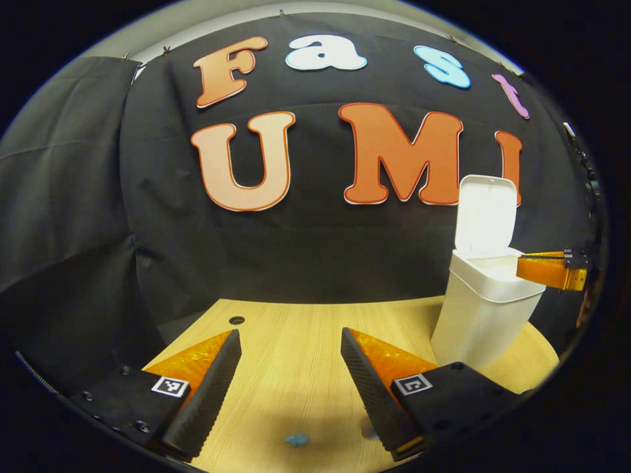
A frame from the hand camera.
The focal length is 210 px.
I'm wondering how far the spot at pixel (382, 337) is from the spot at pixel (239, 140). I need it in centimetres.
65.5 centimetres

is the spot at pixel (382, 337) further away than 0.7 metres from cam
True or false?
false

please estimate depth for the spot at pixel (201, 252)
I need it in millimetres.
571 millimetres

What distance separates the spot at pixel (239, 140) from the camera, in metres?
0.455 metres

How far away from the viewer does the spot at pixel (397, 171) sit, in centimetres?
45.2 centimetres

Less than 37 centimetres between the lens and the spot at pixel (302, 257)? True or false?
false

